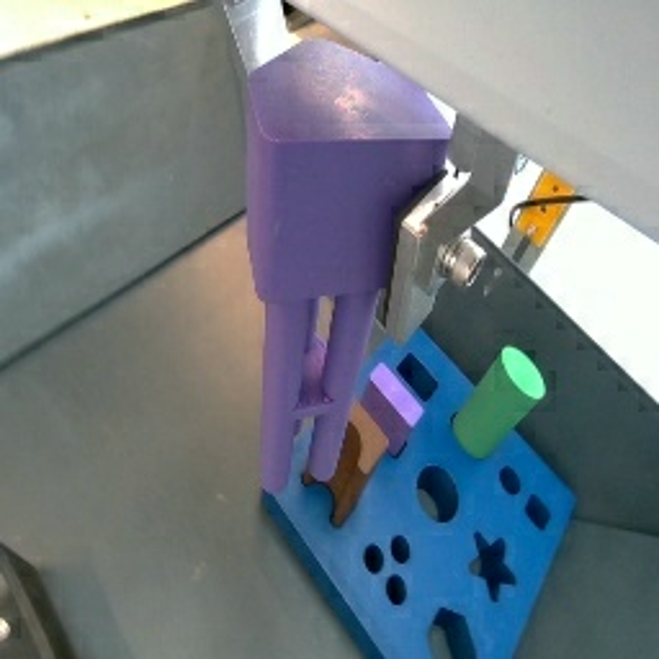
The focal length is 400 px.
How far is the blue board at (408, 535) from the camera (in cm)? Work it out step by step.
Physical span ≈ 23.9 cm
Endpoints: (332, 606), (518, 435)
Apparent span = √((518 − 332)² + (606 − 435)²) = 253 px
Depth = focal length × physical span ÷ apparent span = 400 × 23.9 ÷ 253 = 37.8 cm
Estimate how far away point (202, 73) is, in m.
0.542
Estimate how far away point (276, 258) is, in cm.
12.9
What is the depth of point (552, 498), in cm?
40.9
